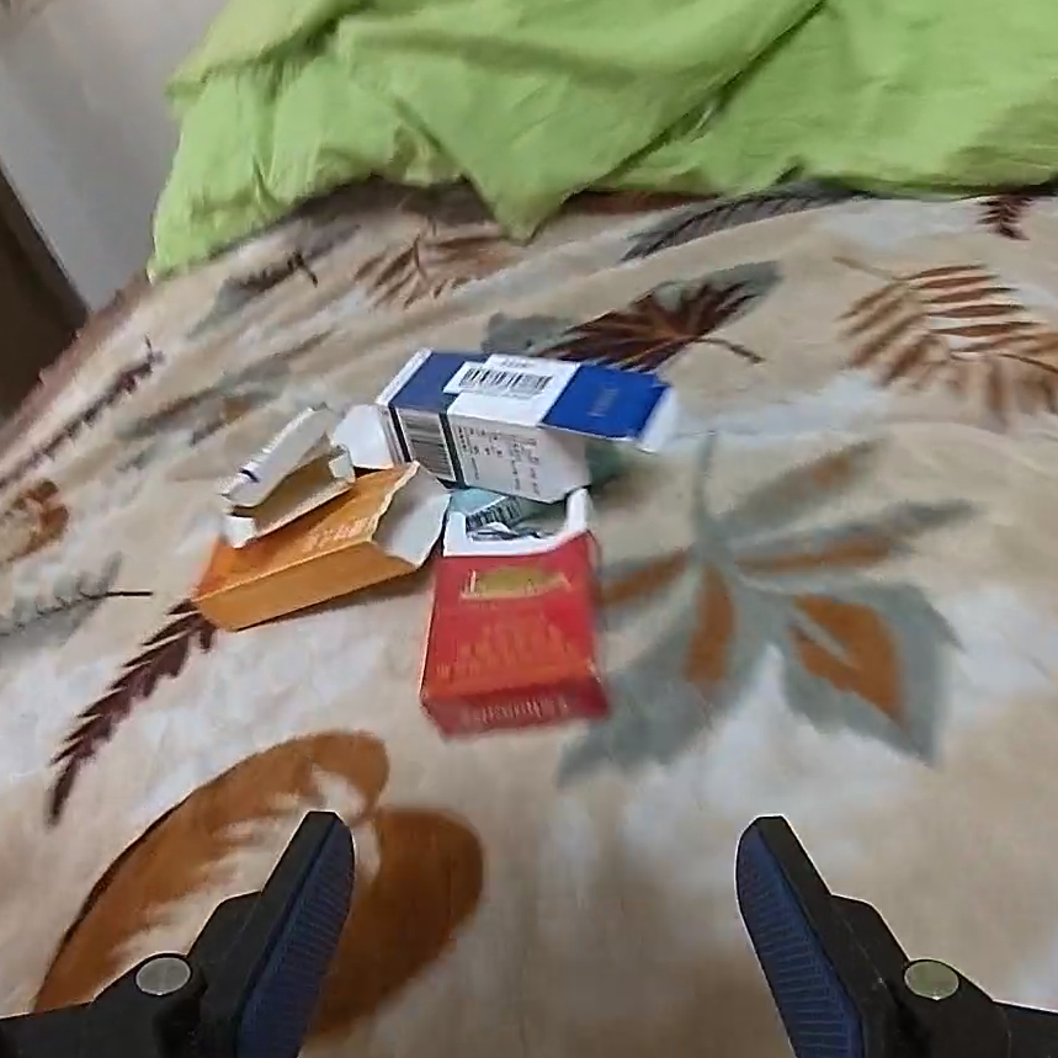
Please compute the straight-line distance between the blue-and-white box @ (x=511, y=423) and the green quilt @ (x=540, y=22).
355 mm.

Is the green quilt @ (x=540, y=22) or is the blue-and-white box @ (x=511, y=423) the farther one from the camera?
The green quilt.

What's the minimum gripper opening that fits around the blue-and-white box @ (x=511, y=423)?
51 mm.

